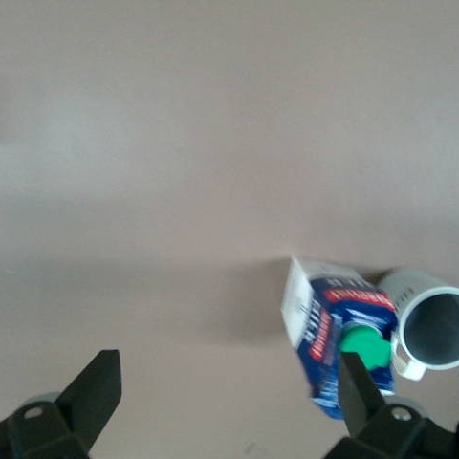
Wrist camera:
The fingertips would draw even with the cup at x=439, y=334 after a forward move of 23 cm.
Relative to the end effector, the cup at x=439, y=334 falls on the right.
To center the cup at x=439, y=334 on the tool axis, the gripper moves 21 cm to the right and 7 cm down.
